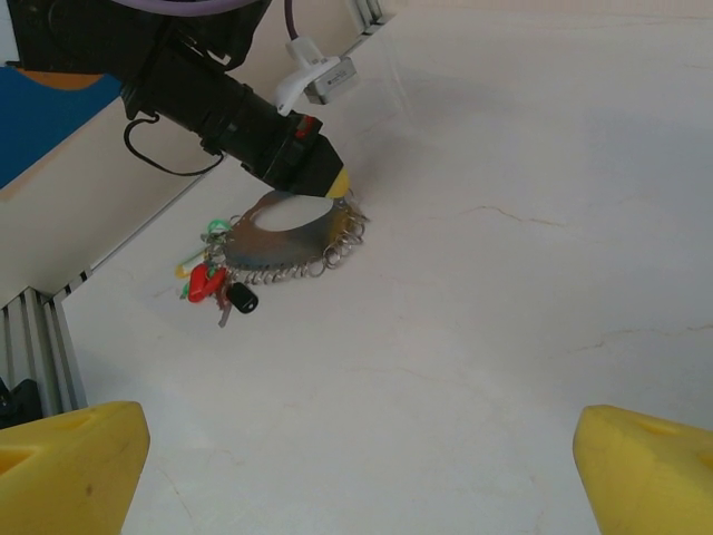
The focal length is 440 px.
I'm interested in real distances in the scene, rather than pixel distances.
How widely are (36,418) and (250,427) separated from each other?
28.2 cm

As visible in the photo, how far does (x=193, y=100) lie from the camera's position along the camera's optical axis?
33.0 centimetres

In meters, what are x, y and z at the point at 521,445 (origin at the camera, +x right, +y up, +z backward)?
(0.104, -0.111, -0.271)

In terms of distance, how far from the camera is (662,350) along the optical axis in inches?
10.67

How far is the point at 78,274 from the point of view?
27.49 inches

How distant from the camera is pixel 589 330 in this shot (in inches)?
11.63

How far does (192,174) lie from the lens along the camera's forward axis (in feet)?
2.314

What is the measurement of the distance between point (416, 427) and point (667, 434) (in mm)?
242

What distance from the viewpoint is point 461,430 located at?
0.291 m

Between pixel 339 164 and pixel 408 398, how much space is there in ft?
0.720

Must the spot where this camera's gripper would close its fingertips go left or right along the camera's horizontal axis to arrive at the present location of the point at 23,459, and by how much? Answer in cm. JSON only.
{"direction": "left", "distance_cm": 5.3}

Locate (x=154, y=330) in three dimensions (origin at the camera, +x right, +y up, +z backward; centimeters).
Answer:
(-22.2, -7.0, -48.4)

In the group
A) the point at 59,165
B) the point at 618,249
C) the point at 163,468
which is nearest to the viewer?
the point at 618,249

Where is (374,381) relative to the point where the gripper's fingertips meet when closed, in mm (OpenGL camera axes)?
(15, -54, -244)

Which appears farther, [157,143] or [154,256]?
[157,143]

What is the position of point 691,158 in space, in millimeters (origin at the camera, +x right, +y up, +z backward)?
(265, 85, -341)

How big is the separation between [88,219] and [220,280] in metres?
0.340

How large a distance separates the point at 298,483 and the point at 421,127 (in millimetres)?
388

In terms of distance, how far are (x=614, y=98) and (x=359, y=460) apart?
396 millimetres

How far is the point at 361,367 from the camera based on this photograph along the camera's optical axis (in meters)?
0.349

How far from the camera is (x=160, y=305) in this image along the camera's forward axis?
1.658ft

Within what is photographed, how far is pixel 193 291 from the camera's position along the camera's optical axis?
1.579 ft

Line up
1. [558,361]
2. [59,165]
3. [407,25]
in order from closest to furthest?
1. [558,361]
2. [59,165]
3. [407,25]

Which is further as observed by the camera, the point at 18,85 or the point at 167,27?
the point at 18,85

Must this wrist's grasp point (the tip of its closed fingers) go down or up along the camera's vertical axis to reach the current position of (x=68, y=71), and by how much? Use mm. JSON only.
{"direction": "up", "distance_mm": 159}

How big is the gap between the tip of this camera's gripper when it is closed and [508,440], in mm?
219

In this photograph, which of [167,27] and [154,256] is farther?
[154,256]
